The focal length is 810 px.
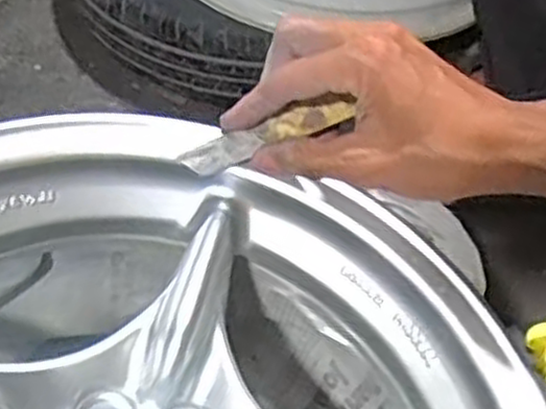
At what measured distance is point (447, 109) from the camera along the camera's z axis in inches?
14.87

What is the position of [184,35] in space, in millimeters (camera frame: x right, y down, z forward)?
(-94, -180, 866)

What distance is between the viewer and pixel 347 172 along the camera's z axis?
40.2 cm

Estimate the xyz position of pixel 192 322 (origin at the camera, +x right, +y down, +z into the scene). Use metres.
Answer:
(-0.039, 0.058, 0.400)

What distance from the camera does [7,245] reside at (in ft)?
1.463

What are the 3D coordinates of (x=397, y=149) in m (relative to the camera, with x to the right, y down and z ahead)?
(0.060, -0.026, 0.388)

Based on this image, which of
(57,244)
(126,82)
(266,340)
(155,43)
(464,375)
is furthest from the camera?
(126,82)

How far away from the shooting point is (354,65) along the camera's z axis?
382mm

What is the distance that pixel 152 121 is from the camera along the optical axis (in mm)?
445

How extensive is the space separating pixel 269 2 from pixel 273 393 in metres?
0.426

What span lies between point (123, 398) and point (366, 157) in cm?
16.3

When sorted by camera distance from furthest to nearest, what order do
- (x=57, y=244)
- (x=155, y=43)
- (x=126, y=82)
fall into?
1. (x=126, y=82)
2. (x=155, y=43)
3. (x=57, y=244)

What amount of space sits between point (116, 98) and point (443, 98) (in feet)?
2.113

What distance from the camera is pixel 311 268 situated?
17.95 inches

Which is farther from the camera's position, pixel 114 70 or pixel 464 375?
pixel 114 70

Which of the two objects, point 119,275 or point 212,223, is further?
point 119,275

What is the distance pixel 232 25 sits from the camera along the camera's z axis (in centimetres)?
84.7

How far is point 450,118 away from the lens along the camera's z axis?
0.376 m

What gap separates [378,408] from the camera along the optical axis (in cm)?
47.7

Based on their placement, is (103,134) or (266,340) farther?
(266,340)

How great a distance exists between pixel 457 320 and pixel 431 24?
501 millimetres

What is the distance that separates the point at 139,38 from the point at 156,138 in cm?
47.9

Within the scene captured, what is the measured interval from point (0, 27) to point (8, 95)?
0.126 metres
